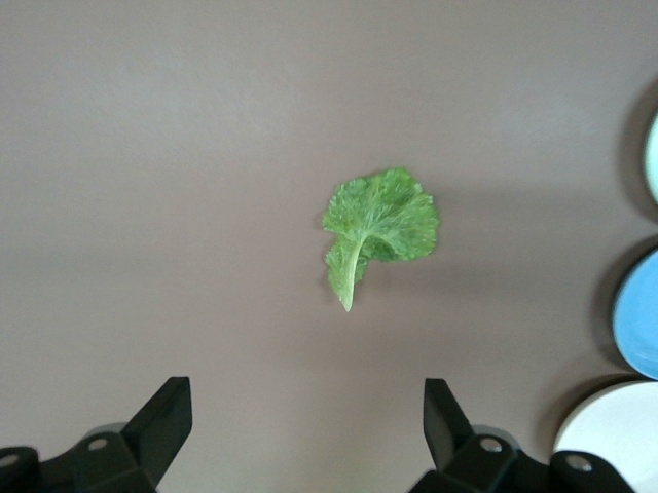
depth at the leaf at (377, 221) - 45.5 centimetres
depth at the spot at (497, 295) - 50.1 centimetres
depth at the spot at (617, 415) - 53.2 centimetres
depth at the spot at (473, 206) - 47.2 centimetres
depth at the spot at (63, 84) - 43.1 centimetres
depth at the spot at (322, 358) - 52.1 centimetres
